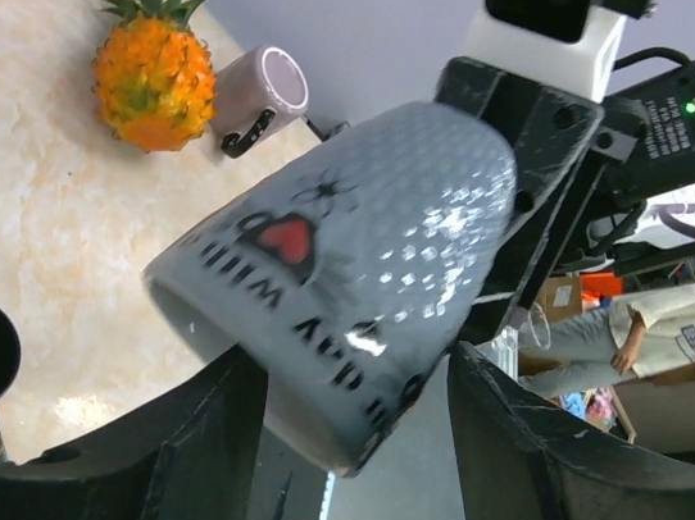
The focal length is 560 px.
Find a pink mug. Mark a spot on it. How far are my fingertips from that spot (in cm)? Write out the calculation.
Where the fingertips would meet: at (352, 355), depth: about 14.9 cm
Pink mug: at (262, 90), depth: about 56.6 cm
Forward = object depth - fingertip depth = 56.6 - 14.9 = 41.7 cm
Right of the fingertips: about -9.3 cm
Down from the fingertips: about -21.7 cm
Distance = sqrt(forward^2 + right^2 + down^2) = sqrt(41.7^2 + (-9.3)^2 + (-21.7)^2) = 47.9 cm
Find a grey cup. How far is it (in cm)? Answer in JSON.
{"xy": [326, 276], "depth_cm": 11.9}
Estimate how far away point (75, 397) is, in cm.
41.8
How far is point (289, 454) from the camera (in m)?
0.57
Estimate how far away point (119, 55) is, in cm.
45.0
